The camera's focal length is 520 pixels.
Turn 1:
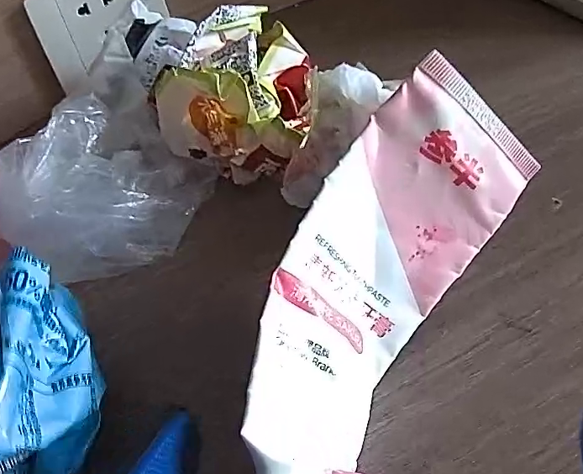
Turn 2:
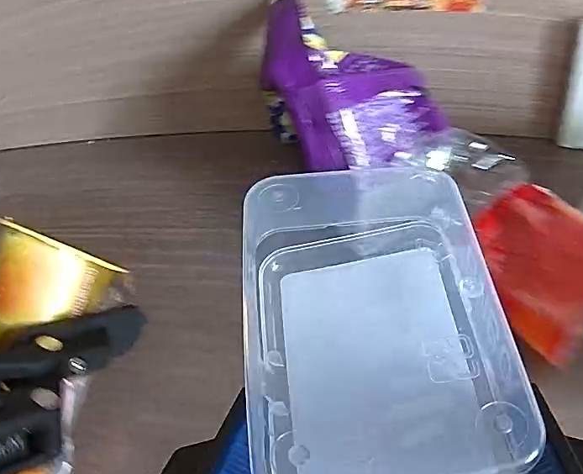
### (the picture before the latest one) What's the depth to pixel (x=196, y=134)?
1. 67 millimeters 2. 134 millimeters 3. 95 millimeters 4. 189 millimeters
4

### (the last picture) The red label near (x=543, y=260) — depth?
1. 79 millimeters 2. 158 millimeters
2

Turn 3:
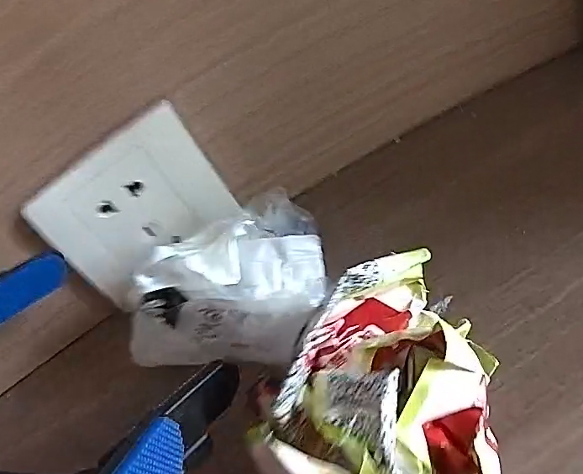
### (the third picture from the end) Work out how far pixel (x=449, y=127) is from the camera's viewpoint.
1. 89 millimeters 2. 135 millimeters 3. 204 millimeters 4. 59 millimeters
2

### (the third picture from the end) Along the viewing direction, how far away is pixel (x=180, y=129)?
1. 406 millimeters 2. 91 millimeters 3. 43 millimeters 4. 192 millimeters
4

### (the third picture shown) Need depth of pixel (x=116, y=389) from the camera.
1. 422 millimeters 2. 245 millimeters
2

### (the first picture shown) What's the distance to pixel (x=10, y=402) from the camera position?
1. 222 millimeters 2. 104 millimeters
2

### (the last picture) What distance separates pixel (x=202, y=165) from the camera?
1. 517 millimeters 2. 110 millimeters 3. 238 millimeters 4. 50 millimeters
3

